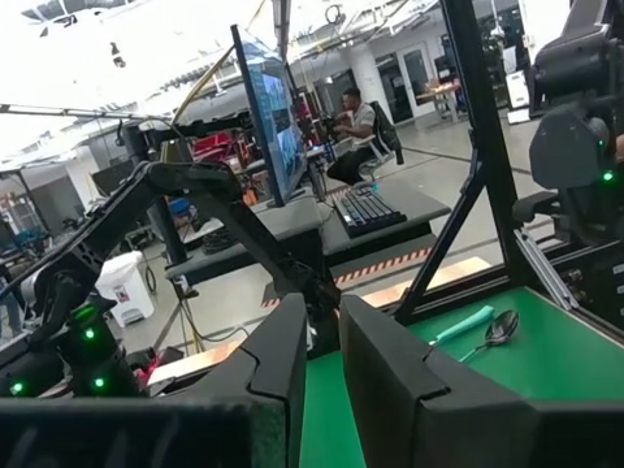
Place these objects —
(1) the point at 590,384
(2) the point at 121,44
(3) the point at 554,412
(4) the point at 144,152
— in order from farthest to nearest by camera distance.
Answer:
(2) the point at 121,44, (4) the point at 144,152, (1) the point at 590,384, (3) the point at 554,412

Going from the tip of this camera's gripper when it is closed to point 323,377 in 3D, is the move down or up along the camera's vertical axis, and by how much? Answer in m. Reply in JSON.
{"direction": "down", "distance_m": 0.219}

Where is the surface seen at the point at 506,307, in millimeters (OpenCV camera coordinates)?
(323, 123, 722)

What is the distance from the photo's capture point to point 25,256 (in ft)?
12.942

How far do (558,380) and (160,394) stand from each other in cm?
65.9

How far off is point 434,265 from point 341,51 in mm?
4814

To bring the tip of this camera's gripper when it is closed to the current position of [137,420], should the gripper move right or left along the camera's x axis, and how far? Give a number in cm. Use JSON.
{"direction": "left", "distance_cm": 1.7}

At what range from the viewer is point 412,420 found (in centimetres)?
6.2

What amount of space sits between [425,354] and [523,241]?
0.747m

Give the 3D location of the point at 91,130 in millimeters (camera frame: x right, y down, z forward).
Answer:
(-2576, -1207, 4742)

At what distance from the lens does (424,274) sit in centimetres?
75.7

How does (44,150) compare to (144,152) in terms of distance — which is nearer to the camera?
(144,152)

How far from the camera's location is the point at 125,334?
358.9 centimetres

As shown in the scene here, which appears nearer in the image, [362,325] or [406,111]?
[362,325]

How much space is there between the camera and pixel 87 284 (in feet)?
1.496

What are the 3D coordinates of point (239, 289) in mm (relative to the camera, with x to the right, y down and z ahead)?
(-661, 502, 3790)

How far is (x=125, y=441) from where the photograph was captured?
3.4 cm

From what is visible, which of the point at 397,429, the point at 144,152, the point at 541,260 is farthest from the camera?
the point at 144,152

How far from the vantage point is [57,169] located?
4702mm

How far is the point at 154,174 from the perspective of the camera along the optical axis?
52.9cm

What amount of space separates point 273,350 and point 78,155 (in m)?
5.502

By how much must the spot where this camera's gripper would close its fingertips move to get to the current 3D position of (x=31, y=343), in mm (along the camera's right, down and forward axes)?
(-296, 95, 308)

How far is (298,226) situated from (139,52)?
4167 mm

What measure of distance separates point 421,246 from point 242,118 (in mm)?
649

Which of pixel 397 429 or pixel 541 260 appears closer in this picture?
pixel 397 429

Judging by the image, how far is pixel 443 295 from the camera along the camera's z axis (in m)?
0.803

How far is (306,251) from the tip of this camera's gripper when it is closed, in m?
1.037
